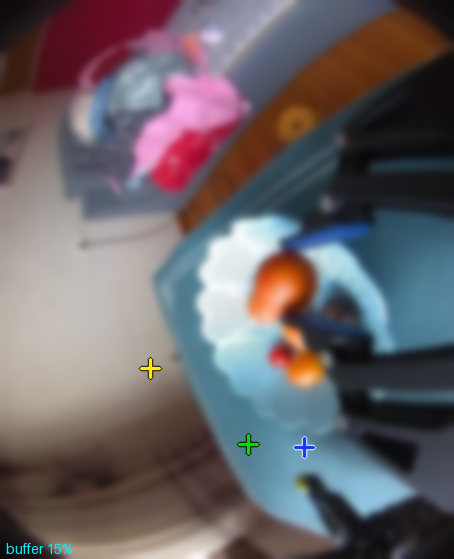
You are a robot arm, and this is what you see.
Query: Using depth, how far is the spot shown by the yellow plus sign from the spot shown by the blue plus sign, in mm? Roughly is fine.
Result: I get 1279 millimeters.
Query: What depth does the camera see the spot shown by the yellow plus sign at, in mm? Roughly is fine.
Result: 1291 millimeters from the camera.
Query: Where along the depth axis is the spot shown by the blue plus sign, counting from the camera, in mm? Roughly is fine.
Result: It's 240 millimeters away.
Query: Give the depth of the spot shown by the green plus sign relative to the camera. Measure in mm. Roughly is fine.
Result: Estimated at 356 millimeters.
